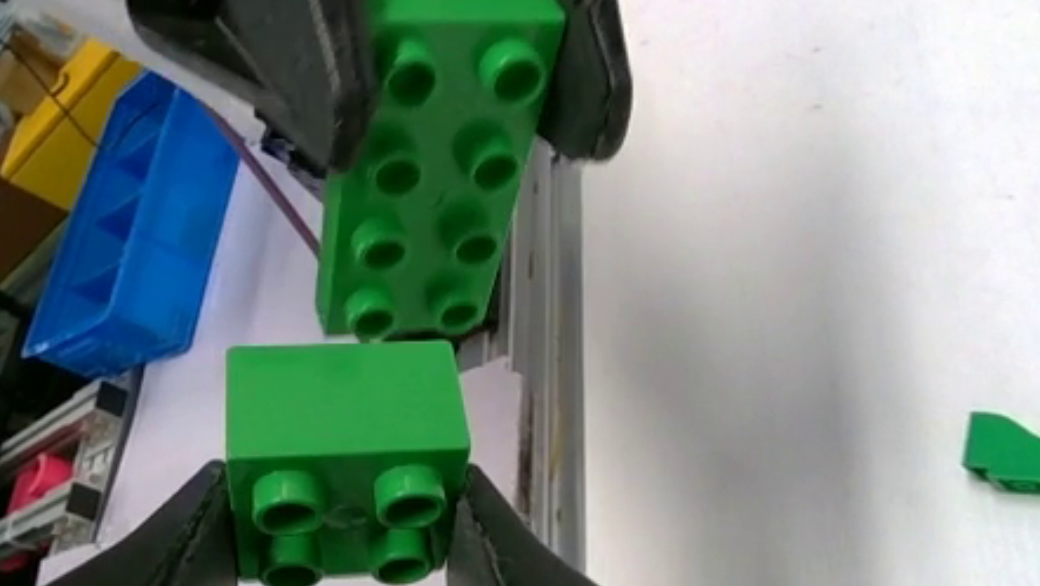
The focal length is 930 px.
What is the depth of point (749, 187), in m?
0.432
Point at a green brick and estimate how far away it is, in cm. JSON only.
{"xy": [349, 443], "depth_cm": 12.8}
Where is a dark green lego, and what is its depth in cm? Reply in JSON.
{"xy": [1008, 455], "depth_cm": 28.8}
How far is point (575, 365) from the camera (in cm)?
47.3
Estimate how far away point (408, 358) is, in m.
0.138
